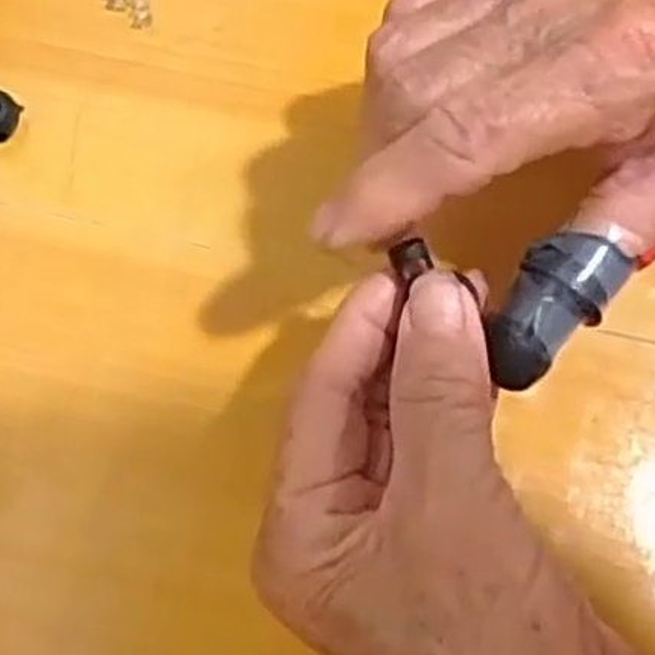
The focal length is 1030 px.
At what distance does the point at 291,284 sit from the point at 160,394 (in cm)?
5.2

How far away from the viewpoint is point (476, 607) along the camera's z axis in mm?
218

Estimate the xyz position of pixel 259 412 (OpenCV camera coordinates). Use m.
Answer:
(-0.021, 0.025, 0.315)

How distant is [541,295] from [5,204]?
0.180 meters

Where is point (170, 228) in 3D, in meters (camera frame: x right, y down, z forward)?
(-0.051, -0.032, 0.330)

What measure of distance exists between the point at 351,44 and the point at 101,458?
15.9cm

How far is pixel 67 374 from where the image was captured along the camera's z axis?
0.319 m

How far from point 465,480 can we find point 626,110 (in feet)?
0.291

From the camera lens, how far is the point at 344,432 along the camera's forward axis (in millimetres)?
255

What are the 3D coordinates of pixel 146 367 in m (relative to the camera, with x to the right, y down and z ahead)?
(-0.056, 0.011, 0.319)

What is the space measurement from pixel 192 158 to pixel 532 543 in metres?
0.174

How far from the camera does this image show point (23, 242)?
331mm

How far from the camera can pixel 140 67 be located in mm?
346

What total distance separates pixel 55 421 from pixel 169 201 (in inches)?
3.07

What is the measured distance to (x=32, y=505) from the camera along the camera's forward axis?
1.017ft

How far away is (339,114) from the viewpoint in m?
0.339

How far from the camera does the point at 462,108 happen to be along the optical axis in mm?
228

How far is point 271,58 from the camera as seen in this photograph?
0.346 m
